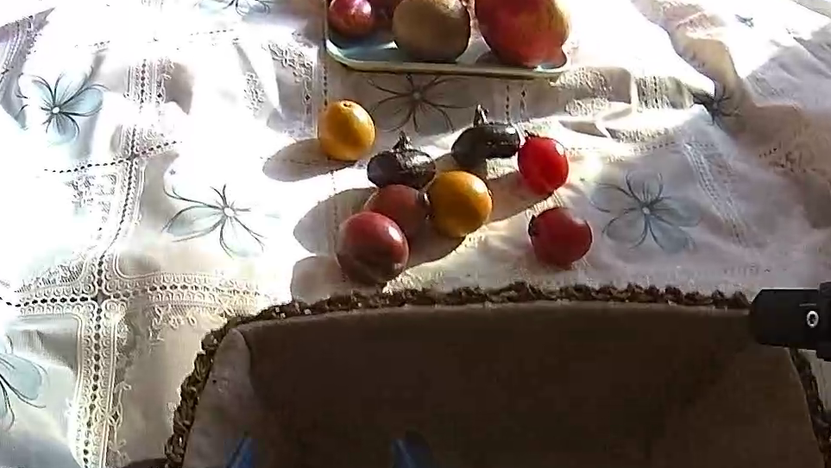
[request] Jaw opening for the cherry tomato at (543, 161)?
[reply] Around 3.6 cm.
[request] The cherry tomato at (543, 161) — depth?
[reply] Around 39.5 cm.
[request] How wide must the gripper open to fit around the small orange at (461, 203)?
[reply] Around 3.7 cm.
[request] If I'm looking through this camera, how far away is the small orange at (461, 203)?
[reply] Around 36.5 cm.
[request] how far the tray at (374, 55) from the small orange at (461, 203)
[reply] Around 17.0 cm.
[request] I want to know how far the tray at (374, 55) is from the camera.
[reply] Around 46.7 cm.
